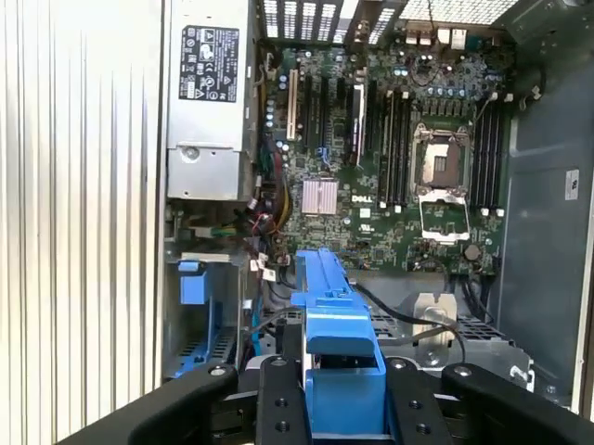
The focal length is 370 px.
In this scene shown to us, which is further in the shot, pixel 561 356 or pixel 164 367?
pixel 561 356

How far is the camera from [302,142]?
0.480m

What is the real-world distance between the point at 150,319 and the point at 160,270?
0.045m

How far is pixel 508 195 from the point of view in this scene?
0.489 metres

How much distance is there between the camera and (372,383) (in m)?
0.101

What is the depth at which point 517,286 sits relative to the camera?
0.461 m

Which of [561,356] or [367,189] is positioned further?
[367,189]

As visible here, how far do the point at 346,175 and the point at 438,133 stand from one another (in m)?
0.133

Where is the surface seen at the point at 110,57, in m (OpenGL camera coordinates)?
(-0.165, 0.151, -0.324)

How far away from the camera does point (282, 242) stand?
49.0 centimetres

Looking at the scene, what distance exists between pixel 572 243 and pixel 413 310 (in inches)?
6.78

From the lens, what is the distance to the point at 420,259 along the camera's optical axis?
1.630 ft

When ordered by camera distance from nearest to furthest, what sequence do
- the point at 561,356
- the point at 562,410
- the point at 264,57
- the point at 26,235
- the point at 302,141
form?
the point at 562,410 < the point at 26,235 < the point at 561,356 < the point at 264,57 < the point at 302,141

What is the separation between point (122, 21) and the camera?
1.055 feet

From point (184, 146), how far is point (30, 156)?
0.453ft

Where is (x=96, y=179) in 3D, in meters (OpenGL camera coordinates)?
(-0.180, 0.044, -0.329)

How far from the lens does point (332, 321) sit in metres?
0.111

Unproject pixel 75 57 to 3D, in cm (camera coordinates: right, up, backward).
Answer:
(-19.7, 15.1, -32.4)

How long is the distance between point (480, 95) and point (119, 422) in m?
0.538

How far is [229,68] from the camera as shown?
32.7 centimetres

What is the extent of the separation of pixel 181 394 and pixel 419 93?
48.4 centimetres

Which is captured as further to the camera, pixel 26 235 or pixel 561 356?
pixel 561 356

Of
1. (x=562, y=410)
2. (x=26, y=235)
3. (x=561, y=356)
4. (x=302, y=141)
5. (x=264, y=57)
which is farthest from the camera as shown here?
(x=302, y=141)
